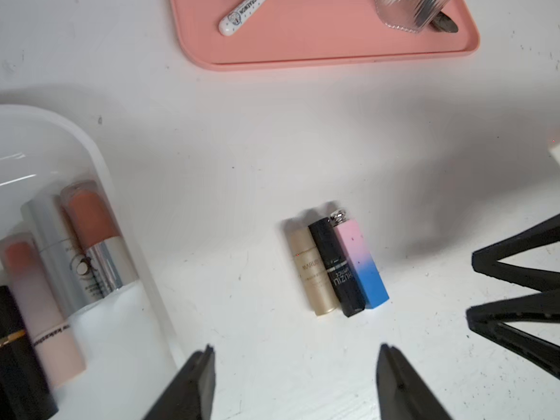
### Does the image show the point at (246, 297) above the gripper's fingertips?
Yes

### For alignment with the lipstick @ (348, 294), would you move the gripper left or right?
Right

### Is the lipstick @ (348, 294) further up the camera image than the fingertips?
Yes

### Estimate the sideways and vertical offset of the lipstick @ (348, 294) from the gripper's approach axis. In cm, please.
4.1 cm right and 10.6 cm down

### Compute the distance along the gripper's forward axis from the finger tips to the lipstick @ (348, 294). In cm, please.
12.9 cm

